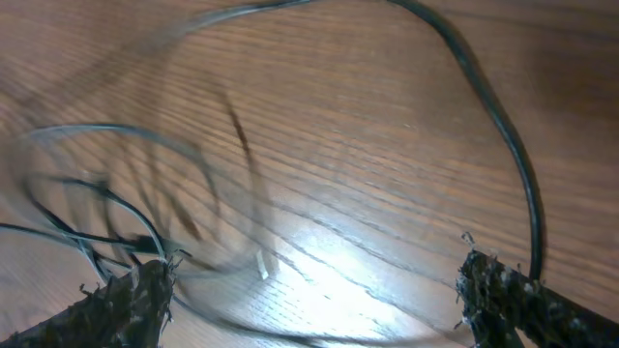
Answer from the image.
### What is the distance between the camera and the surface at [129, 116]?
A: 0.613 metres
B: 0.294 metres
B: 0.294 metres

### What distance separates the surface at [236, 167] from the camera?
A: 0.488 metres
B: 0.245 metres
B: 0.245 metres

### Which is further off, the surface at [190, 137] or the surface at [327, 264]?
A: the surface at [327, 264]
B: the surface at [190, 137]
B: the surface at [190, 137]

### Compare the depth of the surface at [308, 282] and the surface at [36, 193]. Which is farther?
A: the surface at [36, 193]
B: the surface at [308, 282]
A: the surface at [36, 193]

